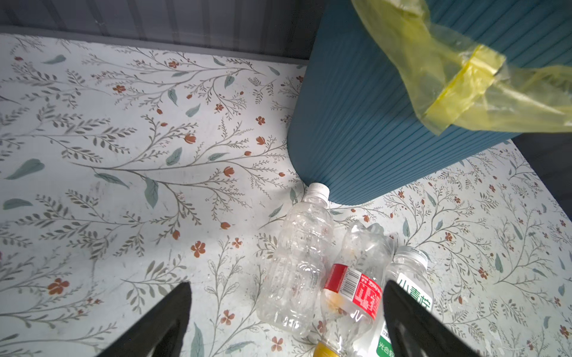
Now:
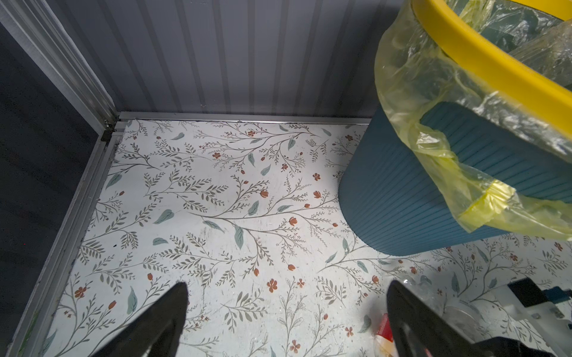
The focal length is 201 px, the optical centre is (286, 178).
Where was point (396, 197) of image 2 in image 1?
[346, 117]
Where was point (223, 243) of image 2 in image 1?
[127, 201]
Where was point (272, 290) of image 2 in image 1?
[198, 255]
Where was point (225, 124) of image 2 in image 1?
[134, 50]
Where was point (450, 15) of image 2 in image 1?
out of view
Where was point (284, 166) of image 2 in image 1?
[219, 107]
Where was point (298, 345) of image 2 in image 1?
[231, 316]
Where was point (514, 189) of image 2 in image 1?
[503, 58]
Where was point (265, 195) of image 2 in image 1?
[192, 140]
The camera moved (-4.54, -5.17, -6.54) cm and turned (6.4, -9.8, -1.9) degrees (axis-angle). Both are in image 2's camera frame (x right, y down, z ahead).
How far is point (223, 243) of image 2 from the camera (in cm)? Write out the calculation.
Match in image 1: (127, 201)
Lens distortion: small
Without the rotation = (127, 201) rotated by (-6.4, 9.8, 1.9) degrees = (174, 216)
Disparity in x = 174 - 223 = -49 px
Pixels from centre = 174 - 286 = -112 px
Depth = (focal length × move right - pixels from centre × move ahead) / disparity = (201 × (-4.54) - (-112) × (-6.54)) / (-49) = (-912.54 - 732.48) / (-49) = -1645.02 / (-49) = 33.6 cm
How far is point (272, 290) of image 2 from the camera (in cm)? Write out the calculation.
Match in image 1: (198, 255)
Lens distortion: small, but non-square pixels can throw off triangulation
Depth ≈ 31.0 cm
